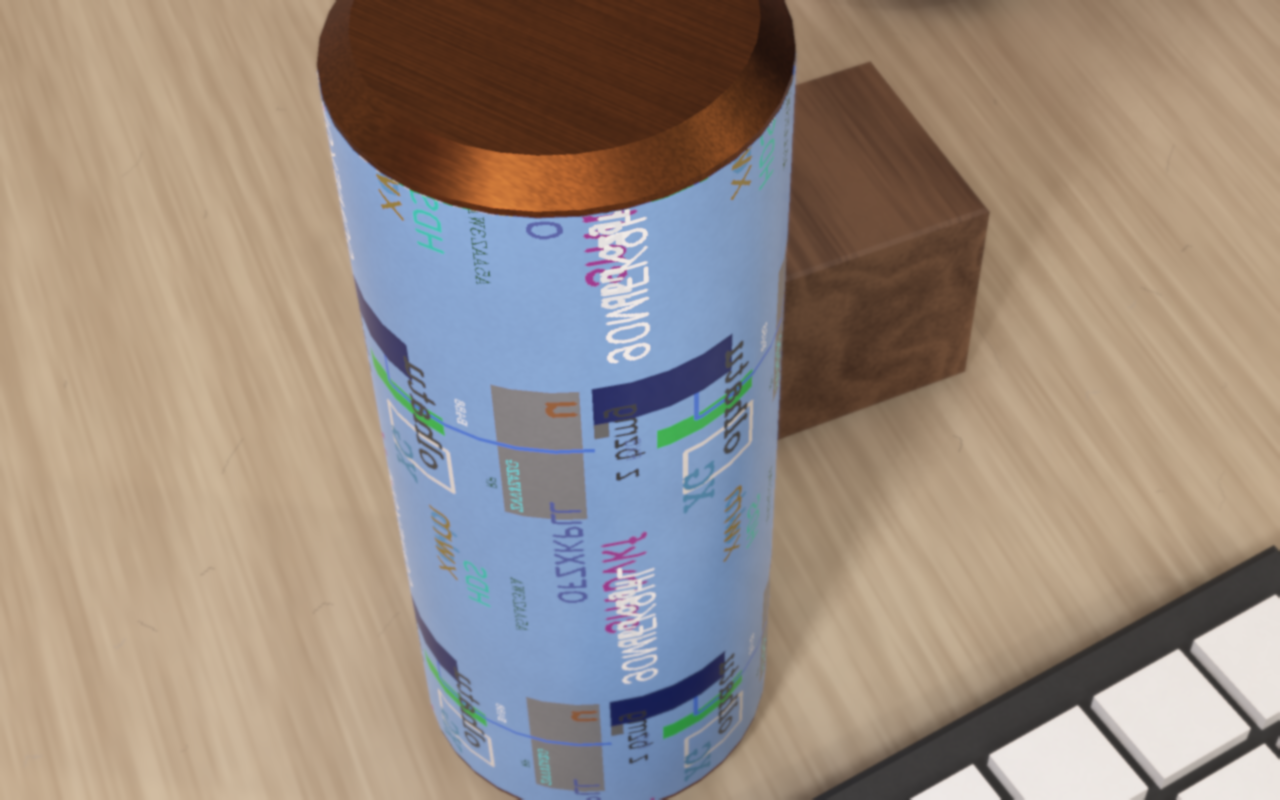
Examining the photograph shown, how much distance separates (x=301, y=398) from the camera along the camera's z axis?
1.204 ft

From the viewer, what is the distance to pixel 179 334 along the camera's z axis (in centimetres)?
37.7

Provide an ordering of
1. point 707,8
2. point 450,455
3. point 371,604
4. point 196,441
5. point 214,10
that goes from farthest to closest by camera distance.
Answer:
point 214,10
point 196,441
point 371,604
point 450,455
point 707,8

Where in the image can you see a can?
[575,363]

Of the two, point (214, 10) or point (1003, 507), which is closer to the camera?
point (1003, 507)

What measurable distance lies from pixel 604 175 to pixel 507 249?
1.3cm

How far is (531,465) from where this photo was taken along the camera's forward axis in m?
0.245

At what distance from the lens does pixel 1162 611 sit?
1.045 feet

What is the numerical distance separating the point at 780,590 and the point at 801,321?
4.4cm

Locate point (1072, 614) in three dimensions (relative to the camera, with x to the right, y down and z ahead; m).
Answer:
(0.070, 0.035, 0.334)

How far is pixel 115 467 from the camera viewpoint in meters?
0.358

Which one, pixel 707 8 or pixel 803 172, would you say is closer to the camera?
pixel 707 8

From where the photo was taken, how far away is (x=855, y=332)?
34.5 centimetres

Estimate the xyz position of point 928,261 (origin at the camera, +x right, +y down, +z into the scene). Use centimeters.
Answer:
(4.7, -2.3, 33.9)

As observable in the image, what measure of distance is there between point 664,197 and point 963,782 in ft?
0.393

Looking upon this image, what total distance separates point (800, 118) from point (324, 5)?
13.2 cm

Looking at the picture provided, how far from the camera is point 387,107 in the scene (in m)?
0.217

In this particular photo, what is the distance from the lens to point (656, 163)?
213mm
